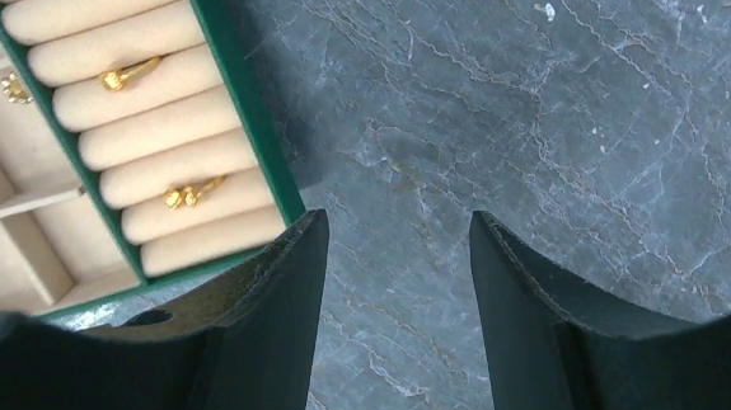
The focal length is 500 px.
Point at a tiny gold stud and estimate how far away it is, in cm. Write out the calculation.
Location: (115, 81)
Edge pixels: (102, 84), (153, 69)
Size in the image = √((153 − 102)² + (84 − 69)²) = 53 px
Real size ≈ 1.7 cm
Distance from the camera = focal length × real size ÷ size in the image = 500 × 1.7 ÷ 53 = 16.0 cm
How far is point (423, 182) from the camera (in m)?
0.244
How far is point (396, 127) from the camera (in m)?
0.235
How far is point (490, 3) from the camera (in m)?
0.223
